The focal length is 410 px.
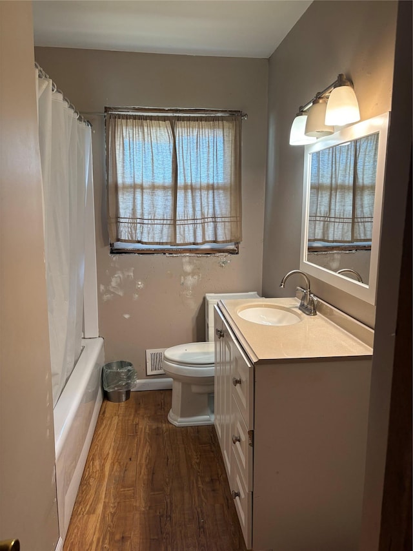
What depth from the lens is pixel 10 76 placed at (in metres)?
1.08

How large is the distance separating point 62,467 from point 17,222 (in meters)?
1.16

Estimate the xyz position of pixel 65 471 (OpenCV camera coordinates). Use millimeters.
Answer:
(-620, 863, 1818)

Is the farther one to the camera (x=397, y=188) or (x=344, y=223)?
(x=344, y=223)

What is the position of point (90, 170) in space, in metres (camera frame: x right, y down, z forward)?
(-0.82, -0.74, 2.91)

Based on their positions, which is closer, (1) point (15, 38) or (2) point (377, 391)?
(2) point (377, 391)

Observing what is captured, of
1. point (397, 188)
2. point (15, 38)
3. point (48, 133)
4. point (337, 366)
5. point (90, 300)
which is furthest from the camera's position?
point (90, 300)

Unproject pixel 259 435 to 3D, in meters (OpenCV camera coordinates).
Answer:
(0.20, 0.60, 1.57)

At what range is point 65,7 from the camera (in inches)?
87.5

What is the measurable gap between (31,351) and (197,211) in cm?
198

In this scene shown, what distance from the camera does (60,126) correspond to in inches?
82.6

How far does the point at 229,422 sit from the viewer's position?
1.98m

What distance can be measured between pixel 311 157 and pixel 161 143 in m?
1.17

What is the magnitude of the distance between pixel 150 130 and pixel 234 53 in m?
0.78

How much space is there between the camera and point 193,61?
114 inches

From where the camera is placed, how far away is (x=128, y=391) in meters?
3.09

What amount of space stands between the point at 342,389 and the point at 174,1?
2.07 m

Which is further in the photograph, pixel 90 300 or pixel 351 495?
pixel 90 300

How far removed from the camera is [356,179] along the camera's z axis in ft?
5.74

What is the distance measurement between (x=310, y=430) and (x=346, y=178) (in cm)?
107

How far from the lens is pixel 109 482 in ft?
7.14

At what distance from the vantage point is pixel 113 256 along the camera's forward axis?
3.06m

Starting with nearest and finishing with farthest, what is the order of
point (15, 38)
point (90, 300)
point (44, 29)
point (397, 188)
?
point (397, 188), point (15, 38), point (44, 29), point (90, 300)
